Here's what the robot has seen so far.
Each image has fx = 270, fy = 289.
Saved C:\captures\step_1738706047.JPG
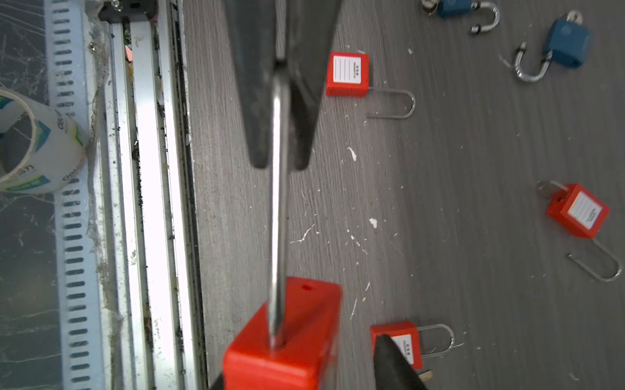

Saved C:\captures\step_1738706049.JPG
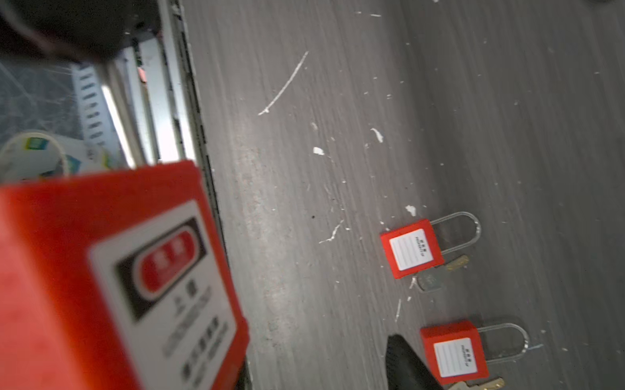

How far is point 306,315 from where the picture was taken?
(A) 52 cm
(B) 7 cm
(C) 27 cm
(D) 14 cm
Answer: C
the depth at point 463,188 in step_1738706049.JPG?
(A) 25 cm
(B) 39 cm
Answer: A
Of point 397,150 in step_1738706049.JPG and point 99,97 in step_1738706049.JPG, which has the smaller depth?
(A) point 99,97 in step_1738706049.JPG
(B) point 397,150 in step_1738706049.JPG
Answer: B
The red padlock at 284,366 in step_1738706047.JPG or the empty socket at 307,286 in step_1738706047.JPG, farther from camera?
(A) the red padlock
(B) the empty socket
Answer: B
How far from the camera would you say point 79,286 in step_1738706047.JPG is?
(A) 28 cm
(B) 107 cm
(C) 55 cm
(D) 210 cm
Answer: A
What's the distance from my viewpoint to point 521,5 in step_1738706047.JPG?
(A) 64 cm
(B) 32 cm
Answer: B
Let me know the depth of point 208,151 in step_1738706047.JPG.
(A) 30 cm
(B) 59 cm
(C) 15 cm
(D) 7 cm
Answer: A
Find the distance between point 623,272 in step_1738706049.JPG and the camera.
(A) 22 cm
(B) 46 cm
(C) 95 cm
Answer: A
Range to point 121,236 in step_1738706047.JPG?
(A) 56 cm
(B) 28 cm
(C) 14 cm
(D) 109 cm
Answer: B
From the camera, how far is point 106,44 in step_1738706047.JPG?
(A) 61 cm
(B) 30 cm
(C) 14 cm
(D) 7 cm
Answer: B
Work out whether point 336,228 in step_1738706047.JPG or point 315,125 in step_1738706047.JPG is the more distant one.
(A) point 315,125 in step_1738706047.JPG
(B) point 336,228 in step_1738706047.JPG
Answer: B
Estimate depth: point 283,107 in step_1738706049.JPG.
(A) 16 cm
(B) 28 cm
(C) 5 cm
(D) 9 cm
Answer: B
